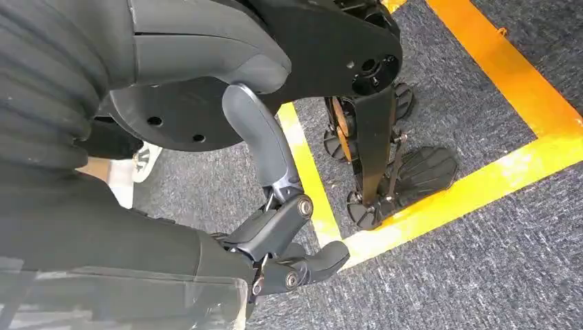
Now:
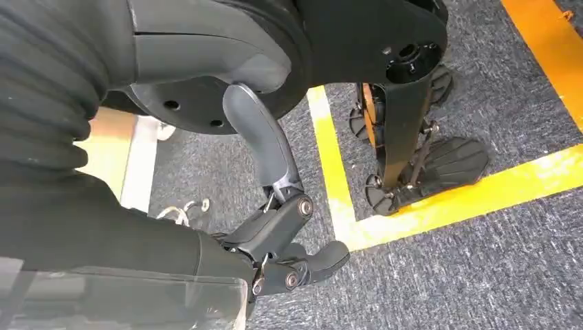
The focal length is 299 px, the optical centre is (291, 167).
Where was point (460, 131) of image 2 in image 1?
[428, 141]
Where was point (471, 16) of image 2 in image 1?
[422, 38]
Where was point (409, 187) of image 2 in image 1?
[388, 198]
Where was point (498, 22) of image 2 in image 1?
[445, 41]
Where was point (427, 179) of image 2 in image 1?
[404, 189]
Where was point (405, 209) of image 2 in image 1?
[388, 221]
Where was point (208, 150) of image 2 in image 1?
[187, 187]
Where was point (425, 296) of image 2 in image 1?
[418, 305]
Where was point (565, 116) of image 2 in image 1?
[516, 118]
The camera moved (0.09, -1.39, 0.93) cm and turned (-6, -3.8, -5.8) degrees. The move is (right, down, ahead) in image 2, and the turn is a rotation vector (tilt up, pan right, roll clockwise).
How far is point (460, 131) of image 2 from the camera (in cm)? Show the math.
Same point in image 1: (428, 141)
Lens distortion: small
Without the rotation = (428, 141) rotated by (6, 3.8, 5.8) degrees = (458, 123)
Shift in y = 123 - 131 = -8 px, too small to triangulate
Depth by eye ≈ 52.5 cm
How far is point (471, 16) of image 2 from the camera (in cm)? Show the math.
Same point in image 1: (422, 38)
Lens distortion: small
Without the rotation = (422, 38) rotated by (6, 3.8, 5.8) degrees = (469, 10)
Shift in y = 10 - 16 = -6 px, too small to triangulate
Depth by eye ≈ 56.1 cm
